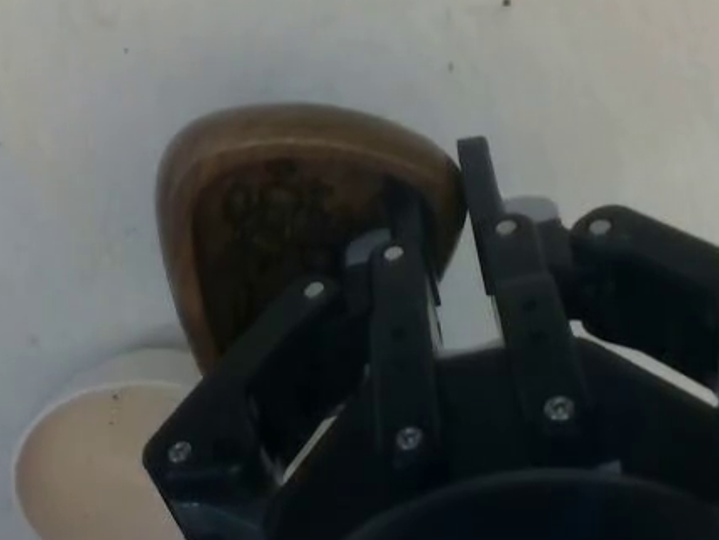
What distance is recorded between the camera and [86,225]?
1.350 feet

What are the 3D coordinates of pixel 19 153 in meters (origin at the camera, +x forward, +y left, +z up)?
(0.395, 0.132, 0.045)

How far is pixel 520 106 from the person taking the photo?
388mm

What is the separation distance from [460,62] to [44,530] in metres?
0.258

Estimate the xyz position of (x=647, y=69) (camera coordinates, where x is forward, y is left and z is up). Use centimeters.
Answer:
(38.3, -10.4, 7.2)

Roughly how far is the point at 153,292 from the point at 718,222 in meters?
0.231

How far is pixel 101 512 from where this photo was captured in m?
0.454

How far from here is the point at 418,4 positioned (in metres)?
0.368

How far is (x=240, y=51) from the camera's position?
375mm

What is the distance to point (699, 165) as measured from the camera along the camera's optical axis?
0.402 metres

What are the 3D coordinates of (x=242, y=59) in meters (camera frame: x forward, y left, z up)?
(0.377, 0.043, 0.076)

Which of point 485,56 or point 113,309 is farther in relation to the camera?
point 113,309

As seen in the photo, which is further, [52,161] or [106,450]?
[106,450]

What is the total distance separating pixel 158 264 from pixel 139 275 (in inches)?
0.40

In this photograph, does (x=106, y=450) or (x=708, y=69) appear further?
(x=106, y=450)

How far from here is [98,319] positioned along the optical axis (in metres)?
0.435

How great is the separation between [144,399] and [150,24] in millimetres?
169

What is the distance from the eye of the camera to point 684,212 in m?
0.413

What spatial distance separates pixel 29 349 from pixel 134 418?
5.6cm

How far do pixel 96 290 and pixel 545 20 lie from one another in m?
0.209

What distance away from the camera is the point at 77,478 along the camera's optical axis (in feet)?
1.469
